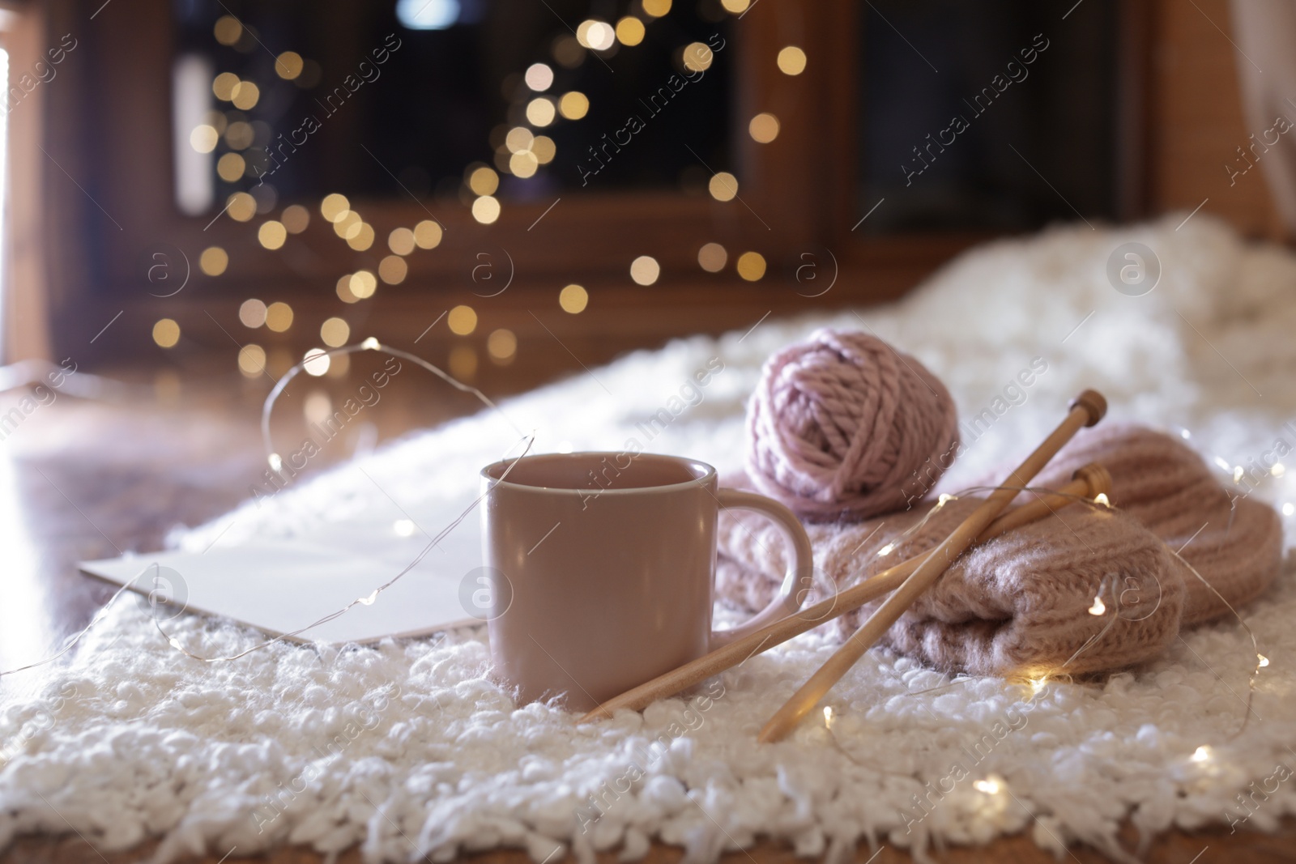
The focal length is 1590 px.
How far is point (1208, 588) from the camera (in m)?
0.663
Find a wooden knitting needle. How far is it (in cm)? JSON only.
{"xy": [840, 604], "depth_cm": 61.4}
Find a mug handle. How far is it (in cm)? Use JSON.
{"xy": [795, 566], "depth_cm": 63.5}
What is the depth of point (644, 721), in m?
0.585
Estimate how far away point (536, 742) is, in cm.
57.0
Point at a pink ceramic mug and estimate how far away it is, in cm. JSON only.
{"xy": [612, 569], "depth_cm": 58.8}
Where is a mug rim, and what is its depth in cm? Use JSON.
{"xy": [603, 491], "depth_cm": 58.1}
